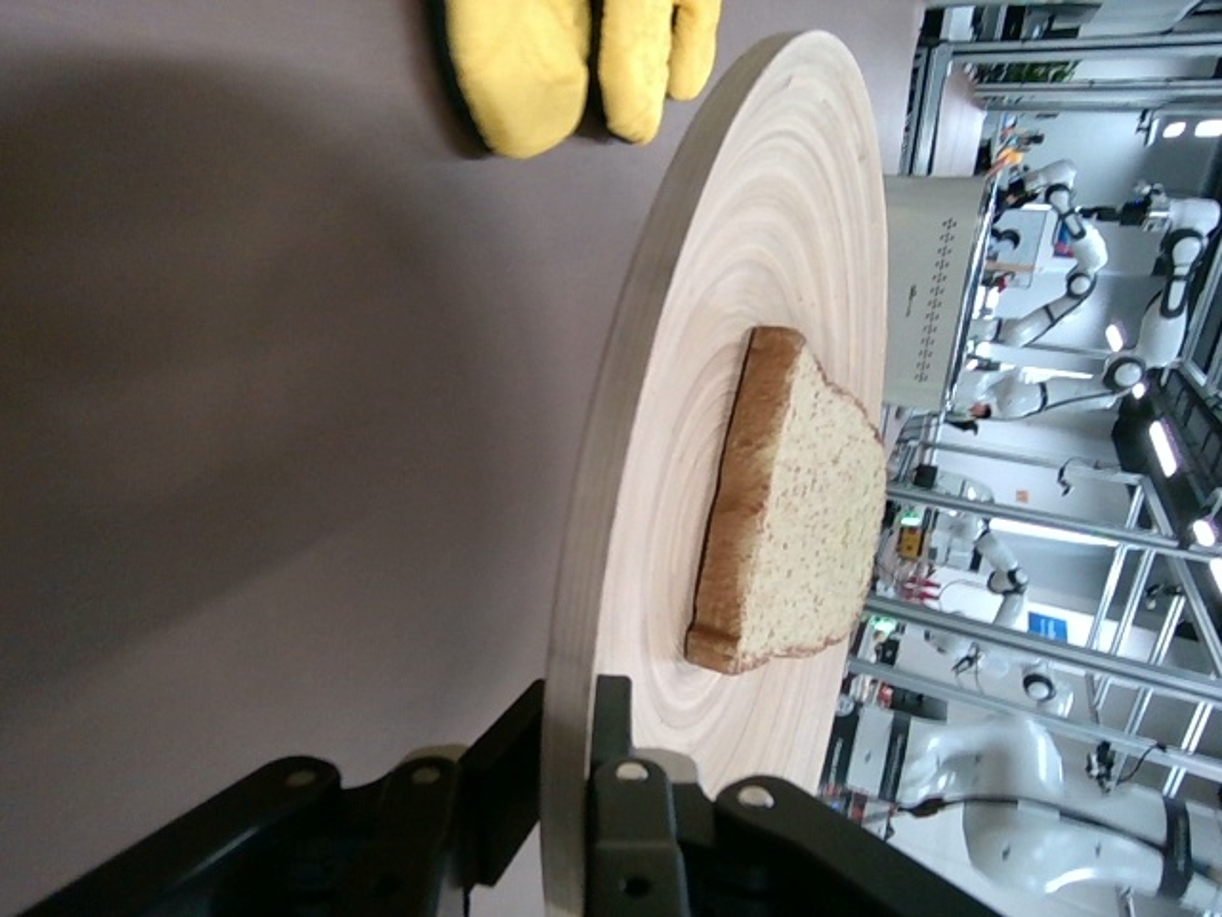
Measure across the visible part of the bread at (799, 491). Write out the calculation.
True size ≈ 9.7 cm
Edge pixels: (765, 662), (823, 372)
Apparent size = √((823 - 765)² + (662 - 372)²) = 296 px
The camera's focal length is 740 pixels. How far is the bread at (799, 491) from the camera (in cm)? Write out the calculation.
Depth = focal length · true size / apparent size = 740 · 9.7 / 296 = 24.2 cm
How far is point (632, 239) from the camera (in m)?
0.425
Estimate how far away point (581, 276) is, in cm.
37.8
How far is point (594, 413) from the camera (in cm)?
13.0
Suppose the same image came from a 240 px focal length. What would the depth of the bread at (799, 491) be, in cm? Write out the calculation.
Depth = focal length · true size / apparent size = 240 · 9.7 / 296 = 7.9 cm
